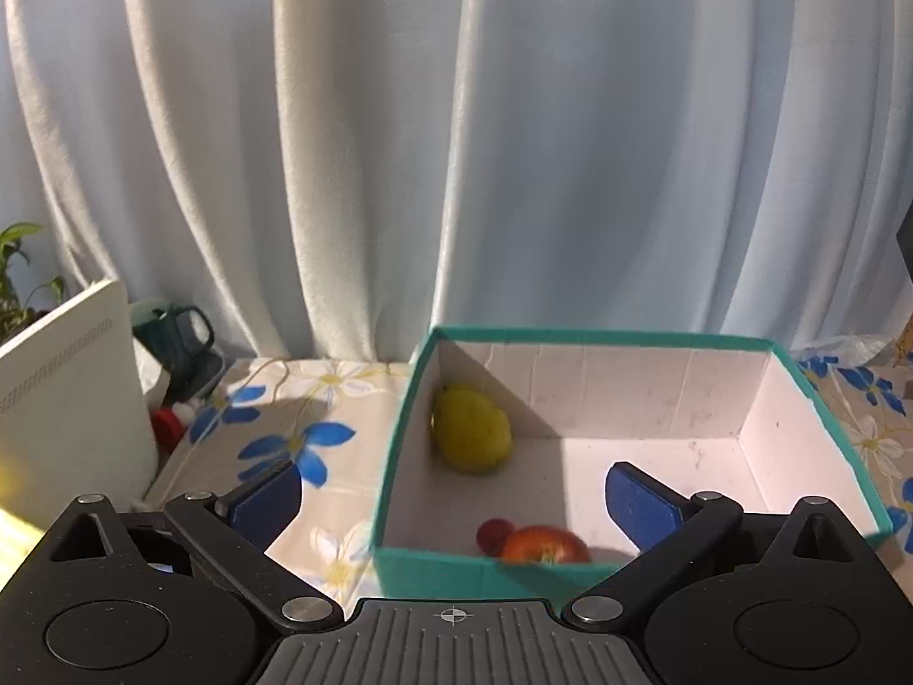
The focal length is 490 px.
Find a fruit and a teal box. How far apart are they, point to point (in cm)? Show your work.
Fruit: pixel (470, 428), depth ≈ 36.4 cm
Teal box: pixel (722, 413), depth ≈ 38.7 cm
Gap in the image plane ≈ 22.6 cm
Depth gap = 38.7 − 36.4 = 2.3 cm
Straight-line distance = √(gap in the image plane² + depth gap²) = √(22.6² + 2.3²) = 22.7 cm
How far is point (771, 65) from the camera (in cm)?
35.4
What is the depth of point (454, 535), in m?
0.33
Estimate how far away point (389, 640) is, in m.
0.06
